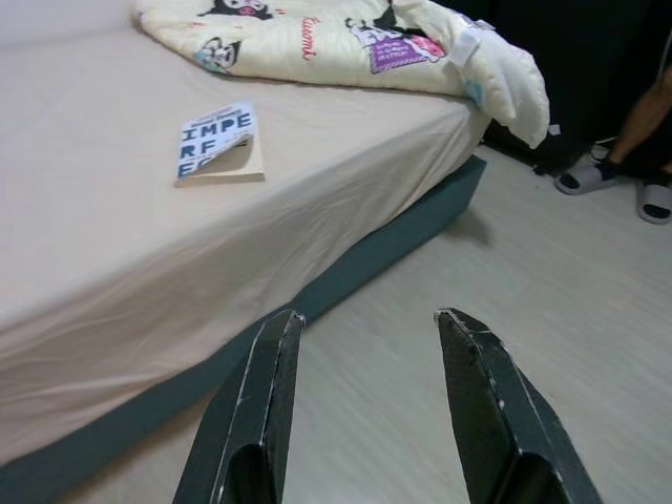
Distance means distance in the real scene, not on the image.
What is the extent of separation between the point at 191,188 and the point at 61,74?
21.59 inches

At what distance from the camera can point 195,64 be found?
1.054 metres

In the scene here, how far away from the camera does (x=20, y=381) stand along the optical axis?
1.830 feet

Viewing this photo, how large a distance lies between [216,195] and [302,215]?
0.509ft

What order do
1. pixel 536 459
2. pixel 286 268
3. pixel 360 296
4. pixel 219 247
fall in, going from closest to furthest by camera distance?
pixel 536 459, pixel 219 247, pixel 286 268, pixel 360 296

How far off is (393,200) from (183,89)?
526 mm

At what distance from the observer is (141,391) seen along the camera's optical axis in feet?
2.288

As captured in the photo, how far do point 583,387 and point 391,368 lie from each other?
0.458 metres

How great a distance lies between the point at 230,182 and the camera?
2.403 ft

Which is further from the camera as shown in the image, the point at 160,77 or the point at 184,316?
the point at 160,77

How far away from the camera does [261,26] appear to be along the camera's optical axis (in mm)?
1160

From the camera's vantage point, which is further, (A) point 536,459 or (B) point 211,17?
(B) point 211,17

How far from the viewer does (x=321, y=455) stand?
85.8 cm

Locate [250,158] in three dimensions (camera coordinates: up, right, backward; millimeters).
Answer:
(166, -156, -763)

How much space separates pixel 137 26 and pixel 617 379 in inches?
61.46

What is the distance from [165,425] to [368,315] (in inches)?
20.90

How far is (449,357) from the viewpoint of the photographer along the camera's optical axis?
10.5 cm

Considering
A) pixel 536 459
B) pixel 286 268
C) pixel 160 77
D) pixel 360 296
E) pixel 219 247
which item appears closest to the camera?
pixel 536 459

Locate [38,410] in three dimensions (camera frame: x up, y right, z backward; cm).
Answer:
(-21.7, -41.3, -59.4)

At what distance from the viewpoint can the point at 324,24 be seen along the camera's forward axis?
1.043m

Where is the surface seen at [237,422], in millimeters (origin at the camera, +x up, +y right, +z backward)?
(-28, -17, -71)

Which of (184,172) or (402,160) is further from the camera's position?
(402,160)

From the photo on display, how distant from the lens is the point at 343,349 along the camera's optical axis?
3.425ft
